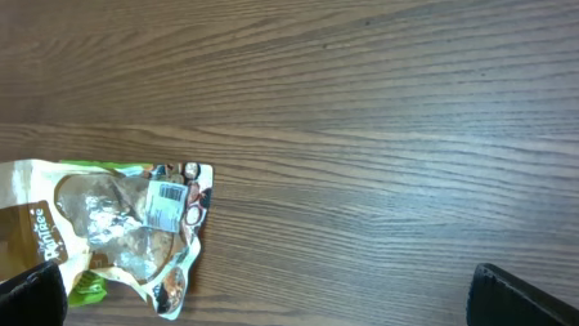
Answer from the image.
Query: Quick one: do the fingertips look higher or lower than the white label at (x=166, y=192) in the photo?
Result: lower
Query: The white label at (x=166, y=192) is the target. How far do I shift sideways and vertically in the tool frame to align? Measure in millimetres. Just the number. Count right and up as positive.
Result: [-105, -172]
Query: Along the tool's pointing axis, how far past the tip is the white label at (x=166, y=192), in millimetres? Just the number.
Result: 304
